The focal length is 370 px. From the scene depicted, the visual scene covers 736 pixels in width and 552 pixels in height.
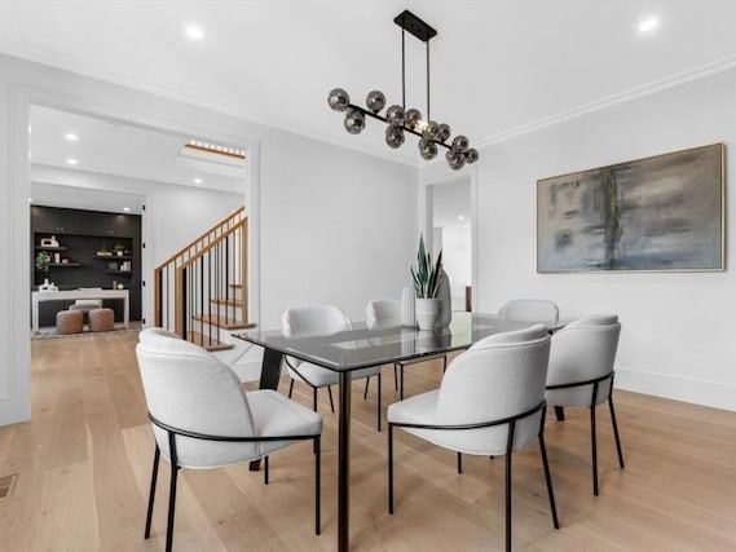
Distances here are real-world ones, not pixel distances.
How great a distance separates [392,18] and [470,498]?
265 cm

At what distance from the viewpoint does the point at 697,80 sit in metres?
2.74

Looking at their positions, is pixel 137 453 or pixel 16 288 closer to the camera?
pixel 137 453

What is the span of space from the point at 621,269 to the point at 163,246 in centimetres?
687

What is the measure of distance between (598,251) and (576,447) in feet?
6.25

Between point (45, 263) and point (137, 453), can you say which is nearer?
point (137, 453)

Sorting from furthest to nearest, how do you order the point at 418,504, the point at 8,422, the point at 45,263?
the point at 45,263, the point at 8,422, the point at 418,504

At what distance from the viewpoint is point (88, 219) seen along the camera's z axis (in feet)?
28.3

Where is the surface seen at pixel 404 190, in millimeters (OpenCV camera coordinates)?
(497, -1149, 4984)

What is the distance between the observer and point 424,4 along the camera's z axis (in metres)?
2.12

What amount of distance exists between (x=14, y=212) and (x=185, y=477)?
219 centimetres

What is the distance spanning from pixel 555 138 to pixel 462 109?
100 cm

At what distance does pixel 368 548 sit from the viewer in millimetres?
1357

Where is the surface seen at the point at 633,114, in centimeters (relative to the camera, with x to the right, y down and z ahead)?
(227, -138, 308)

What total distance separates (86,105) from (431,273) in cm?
292

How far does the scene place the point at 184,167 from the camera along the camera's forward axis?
19.6 ft

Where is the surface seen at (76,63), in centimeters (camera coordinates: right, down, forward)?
(-212, -155, 281)

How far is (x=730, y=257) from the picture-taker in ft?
8.57

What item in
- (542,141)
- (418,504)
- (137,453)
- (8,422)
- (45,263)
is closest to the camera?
(418,504)

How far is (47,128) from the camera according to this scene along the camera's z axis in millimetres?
4448

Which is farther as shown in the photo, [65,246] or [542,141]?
[65,246]

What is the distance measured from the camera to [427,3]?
2.11 meters

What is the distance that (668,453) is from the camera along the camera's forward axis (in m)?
2.02
